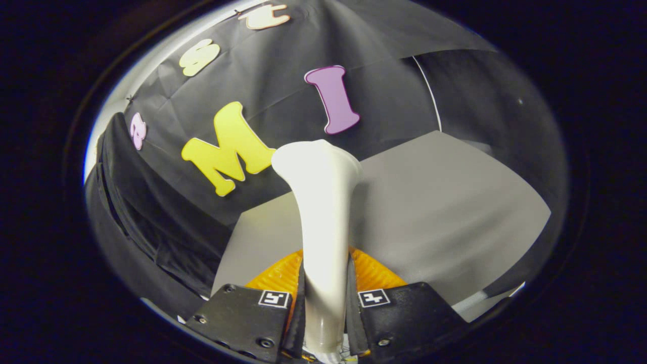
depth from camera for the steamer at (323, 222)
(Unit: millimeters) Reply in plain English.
Relative to the camera, the steamer at (323, 222) sits at a depth of 119 mm.

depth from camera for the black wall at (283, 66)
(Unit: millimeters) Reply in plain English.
Relative to the camera, the black wall at (283, 66) sits at a depth of 377 mm.

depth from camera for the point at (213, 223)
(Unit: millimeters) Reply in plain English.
Relative to the camera, the point at (213, 223) sits at a depth of 315 mm.

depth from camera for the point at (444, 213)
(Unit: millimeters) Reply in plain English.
Relative to the camera, the point at (444, 213) sits at a depth of 139 mm.

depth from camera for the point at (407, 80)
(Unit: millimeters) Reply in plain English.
Relative to the camera, the point at (407, 80) sits at a depth of 386 mm.

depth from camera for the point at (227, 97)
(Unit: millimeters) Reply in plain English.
Relative to the camera, the point at (227, 97) sits at a depth of 410 mm.

